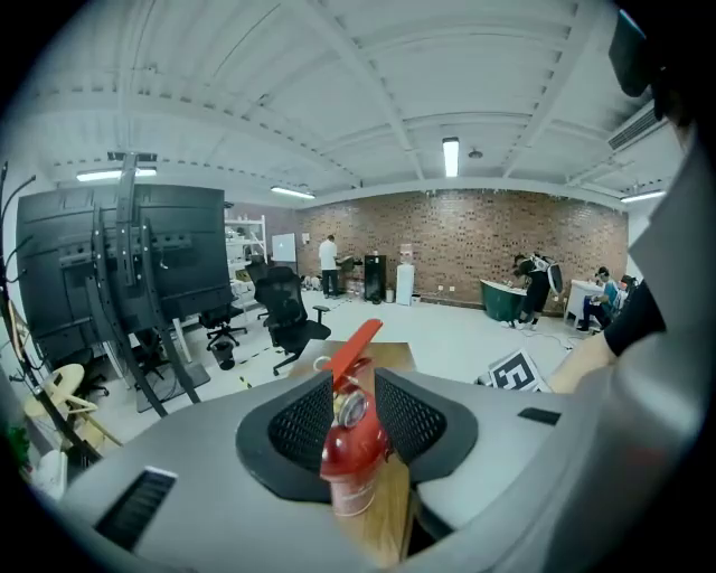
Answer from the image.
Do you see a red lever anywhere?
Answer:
Yes
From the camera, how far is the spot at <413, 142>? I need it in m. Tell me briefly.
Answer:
Approximately 2.10m.
